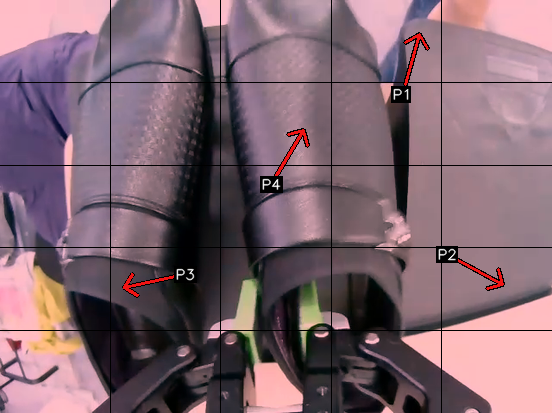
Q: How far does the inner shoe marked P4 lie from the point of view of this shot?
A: ~131mm
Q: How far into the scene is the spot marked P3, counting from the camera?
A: ~119mm
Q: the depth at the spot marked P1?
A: ~178mm
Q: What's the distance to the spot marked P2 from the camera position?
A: ~240mm
